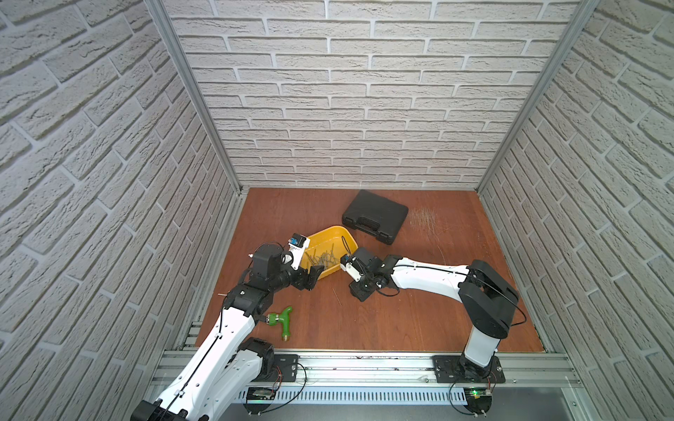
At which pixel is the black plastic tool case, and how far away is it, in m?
(383, 218), 1.043 m
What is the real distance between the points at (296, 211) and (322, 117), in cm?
41.9
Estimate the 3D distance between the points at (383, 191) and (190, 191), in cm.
80.1
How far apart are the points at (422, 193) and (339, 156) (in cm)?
43.6
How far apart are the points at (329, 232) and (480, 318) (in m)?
0.62
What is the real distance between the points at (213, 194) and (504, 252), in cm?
124.6
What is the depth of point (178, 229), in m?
0.83
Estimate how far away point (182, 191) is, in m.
0.85
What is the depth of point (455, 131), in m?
1.03
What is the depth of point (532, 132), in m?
0.93
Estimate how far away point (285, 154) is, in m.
1.12
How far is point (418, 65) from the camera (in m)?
0.84
